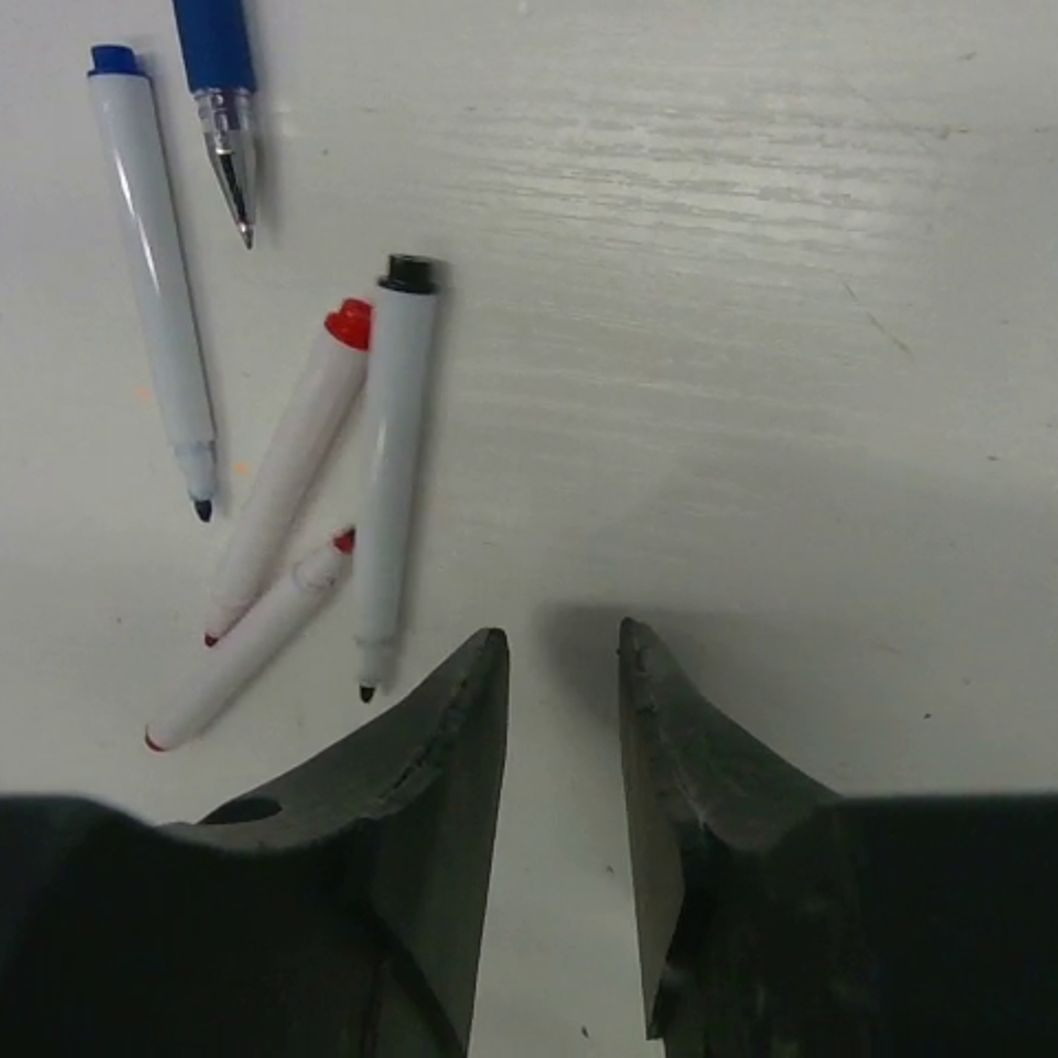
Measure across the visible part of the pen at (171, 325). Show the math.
True size ≈ 8.4 cm
Endpoints: (110, 45), (211, 504)
Size in pixels = √((211 − 110)² + (504 − 45)²) = 470 px
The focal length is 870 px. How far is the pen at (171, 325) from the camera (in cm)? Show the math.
Depth = focal length × true size / size in pixels = 870 × 8.4 / 470 = 15.5 cm
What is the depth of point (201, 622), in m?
0.193
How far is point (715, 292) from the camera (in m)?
0.130
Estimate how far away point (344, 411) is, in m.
0.163
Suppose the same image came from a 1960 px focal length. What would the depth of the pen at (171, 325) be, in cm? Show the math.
Depth = focal length × true size / size in pixels = 1960 × 8.4 / 470 = 35.0 cm
